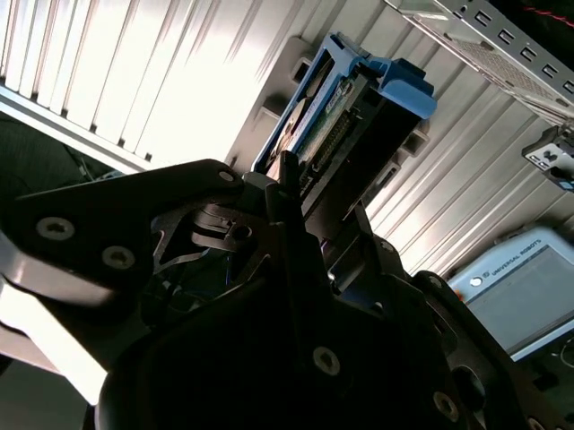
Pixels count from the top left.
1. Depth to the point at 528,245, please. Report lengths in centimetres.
Approximately 50.2 cm.
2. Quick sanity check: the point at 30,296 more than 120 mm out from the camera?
no
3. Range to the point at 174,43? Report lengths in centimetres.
Somewhere near 41.8 cm.
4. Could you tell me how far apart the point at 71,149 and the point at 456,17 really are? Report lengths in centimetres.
151.5 cm
